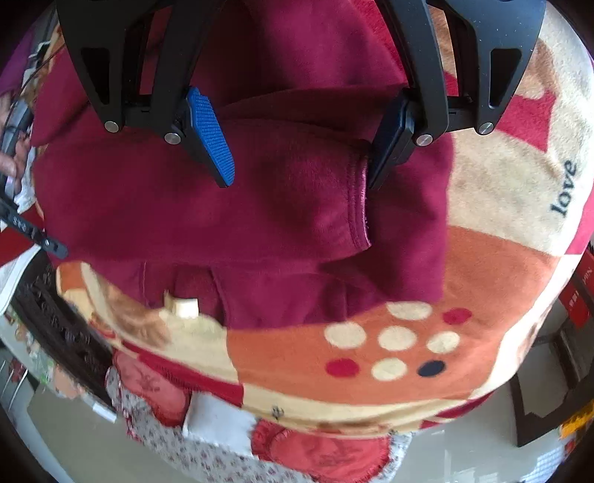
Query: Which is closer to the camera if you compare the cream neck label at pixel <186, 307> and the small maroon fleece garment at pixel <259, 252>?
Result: The small maroon fleece garment
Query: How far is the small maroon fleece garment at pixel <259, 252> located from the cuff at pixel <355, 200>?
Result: About 6.6 cm
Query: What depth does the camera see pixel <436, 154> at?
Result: About 10.1 cm
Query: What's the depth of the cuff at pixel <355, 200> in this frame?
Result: About 10.7 cm
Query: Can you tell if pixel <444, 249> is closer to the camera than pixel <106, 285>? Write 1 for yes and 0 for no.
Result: 1
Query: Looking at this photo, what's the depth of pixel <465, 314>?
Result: About 16.7 cm
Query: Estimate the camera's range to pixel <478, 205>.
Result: About 12.9 cm
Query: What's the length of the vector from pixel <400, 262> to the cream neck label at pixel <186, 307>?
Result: About 19.9 cm
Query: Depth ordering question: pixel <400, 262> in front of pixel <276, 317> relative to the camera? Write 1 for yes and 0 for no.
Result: 1
